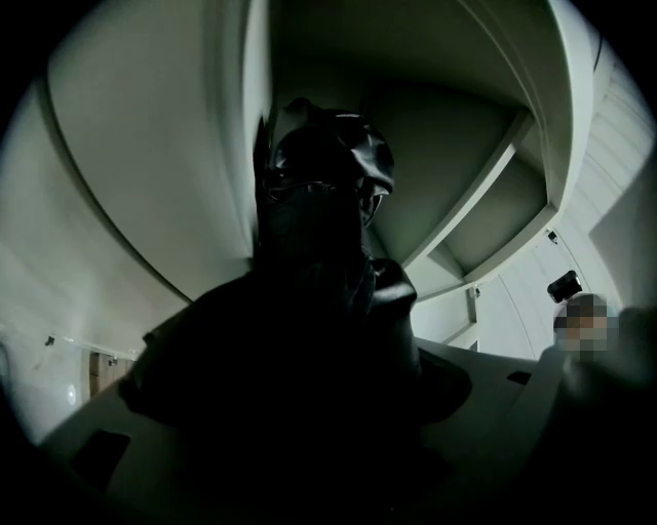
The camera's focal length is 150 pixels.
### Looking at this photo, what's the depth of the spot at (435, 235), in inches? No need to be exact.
Approximately 6 in.

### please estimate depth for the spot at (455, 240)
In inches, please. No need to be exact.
The camera is 13 in from the spot at (455, 240).

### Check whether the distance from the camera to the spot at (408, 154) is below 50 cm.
Yes.

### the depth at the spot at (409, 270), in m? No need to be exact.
Looks like 0.23 m.

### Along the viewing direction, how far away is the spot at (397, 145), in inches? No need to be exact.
I'd say 8 in.

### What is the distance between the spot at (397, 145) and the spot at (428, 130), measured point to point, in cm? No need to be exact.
About 7 cm, straight-line.

